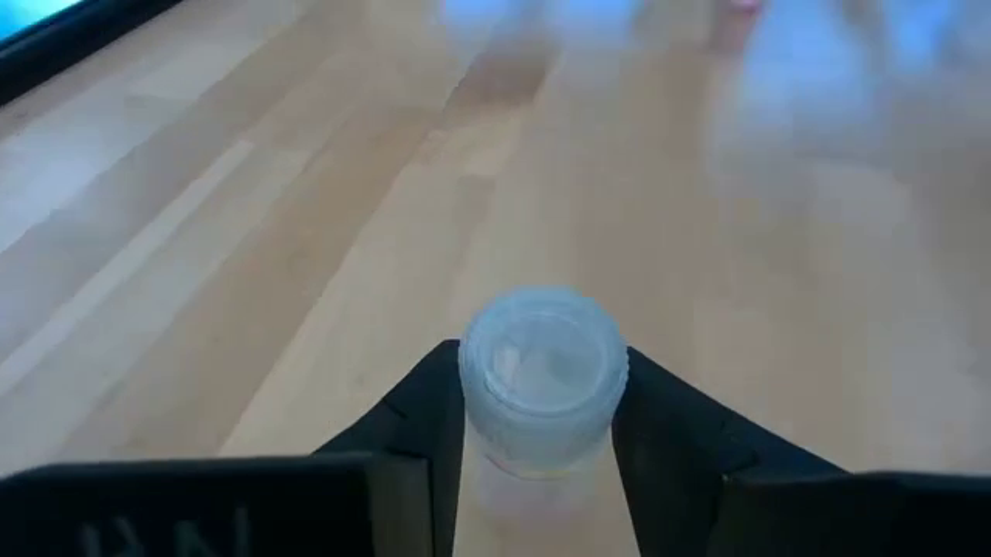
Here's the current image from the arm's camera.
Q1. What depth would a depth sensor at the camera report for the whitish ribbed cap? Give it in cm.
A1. about 9.1 centimetres

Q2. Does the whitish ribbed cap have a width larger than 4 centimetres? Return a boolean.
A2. false

